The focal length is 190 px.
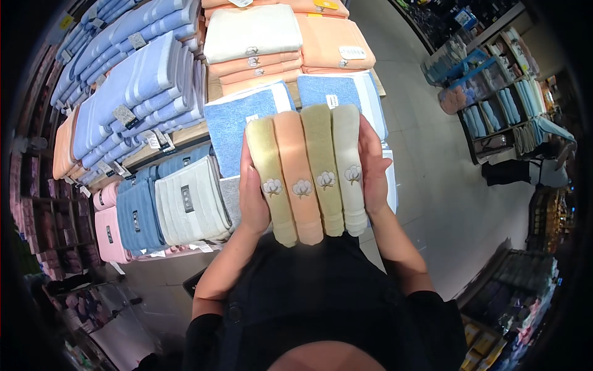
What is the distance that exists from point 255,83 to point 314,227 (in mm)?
320

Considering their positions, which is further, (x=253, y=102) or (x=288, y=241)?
(x=253, y=102)

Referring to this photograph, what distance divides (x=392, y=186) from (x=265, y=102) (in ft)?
1.113

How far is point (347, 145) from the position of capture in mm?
226

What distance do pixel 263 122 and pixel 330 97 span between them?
0.714 feet

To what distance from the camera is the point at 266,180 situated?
0.234 m

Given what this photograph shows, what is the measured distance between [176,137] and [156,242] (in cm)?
25.9

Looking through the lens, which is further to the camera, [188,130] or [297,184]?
[188,130]

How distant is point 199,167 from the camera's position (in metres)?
0.384

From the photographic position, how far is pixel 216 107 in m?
0.350

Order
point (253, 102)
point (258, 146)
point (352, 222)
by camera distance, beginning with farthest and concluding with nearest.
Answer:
point (253, 102)
point (352, 222)
point (258, 146)

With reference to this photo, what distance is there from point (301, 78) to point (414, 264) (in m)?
0.433

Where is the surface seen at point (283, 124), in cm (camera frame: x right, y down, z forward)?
(-2.1, -7.1, 22.3)

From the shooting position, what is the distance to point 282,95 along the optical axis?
366 millimetres

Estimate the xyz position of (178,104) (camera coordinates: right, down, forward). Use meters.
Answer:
(-0.220, -0.141, 0.271)

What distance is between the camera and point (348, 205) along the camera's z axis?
25.1 cm

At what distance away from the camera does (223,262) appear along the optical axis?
0.274 metres

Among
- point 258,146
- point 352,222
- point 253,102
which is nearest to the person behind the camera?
point 258,146

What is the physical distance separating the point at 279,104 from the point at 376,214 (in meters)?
0.278

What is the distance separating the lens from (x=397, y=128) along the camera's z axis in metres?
1.581

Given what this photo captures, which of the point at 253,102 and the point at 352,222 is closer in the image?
the point at 352,222

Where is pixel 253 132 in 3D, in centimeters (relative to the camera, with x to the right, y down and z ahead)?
(-5.4, -5.8, 21.2)

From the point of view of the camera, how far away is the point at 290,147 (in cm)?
22.8
